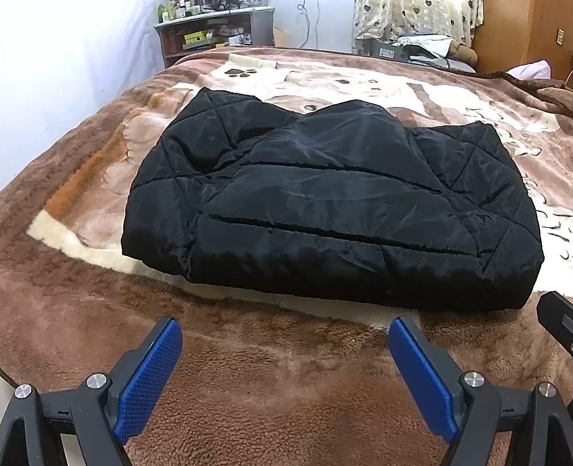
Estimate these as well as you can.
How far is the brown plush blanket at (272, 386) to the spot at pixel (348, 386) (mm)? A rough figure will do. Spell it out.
Seventy-one millimetres
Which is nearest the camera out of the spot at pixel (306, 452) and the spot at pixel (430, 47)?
The spot at pixel (306, 452)
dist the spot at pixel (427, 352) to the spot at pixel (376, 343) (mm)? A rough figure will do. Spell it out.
Two hundred seven millimetres
